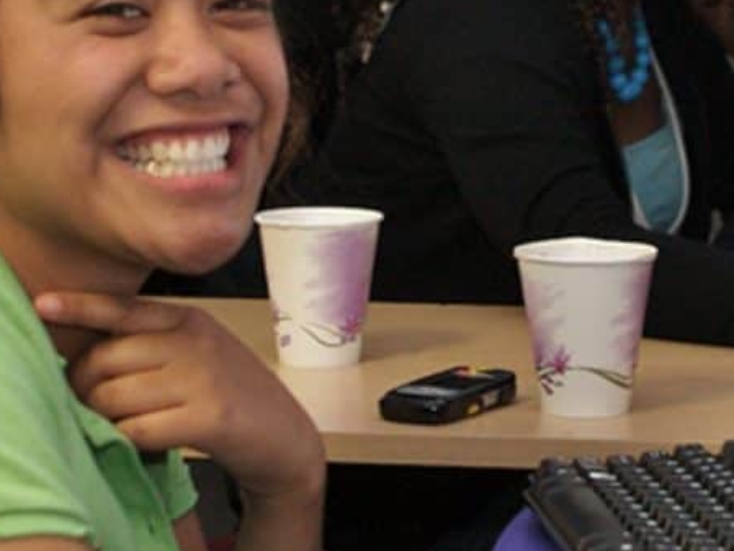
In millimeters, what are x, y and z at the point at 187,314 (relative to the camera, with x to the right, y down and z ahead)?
(-102, 22, 1235)

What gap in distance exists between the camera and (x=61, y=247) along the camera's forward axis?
113 cm

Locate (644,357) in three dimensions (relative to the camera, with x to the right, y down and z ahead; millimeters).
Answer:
(228, 67, 1779)

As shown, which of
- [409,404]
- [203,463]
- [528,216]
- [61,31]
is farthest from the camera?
[203,463]

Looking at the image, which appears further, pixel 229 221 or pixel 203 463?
pixel 203 463

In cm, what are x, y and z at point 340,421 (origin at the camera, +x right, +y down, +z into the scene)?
(-2, 10, 156)

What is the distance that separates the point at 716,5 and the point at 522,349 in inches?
29.7

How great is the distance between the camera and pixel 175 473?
1.25 meters

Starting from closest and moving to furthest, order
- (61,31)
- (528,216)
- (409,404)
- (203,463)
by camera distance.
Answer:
(61,31), (409,404), (528,216), (203,463)

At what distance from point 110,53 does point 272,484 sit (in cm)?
33

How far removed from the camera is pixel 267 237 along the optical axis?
171 centimetres

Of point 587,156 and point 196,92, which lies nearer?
point 196,92

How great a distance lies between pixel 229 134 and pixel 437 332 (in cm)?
76

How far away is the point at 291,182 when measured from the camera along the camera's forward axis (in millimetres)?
2220

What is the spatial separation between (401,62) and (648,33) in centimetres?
30

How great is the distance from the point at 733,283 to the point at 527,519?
597mm

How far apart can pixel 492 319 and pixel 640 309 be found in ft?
1.16

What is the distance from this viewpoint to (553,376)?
1.57m

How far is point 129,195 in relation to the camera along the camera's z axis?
1097 mm

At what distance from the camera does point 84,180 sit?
1.09 m

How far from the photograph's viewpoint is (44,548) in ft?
2.94

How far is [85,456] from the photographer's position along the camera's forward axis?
1.03 metres

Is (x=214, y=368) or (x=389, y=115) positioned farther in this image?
(x=389, y=115)
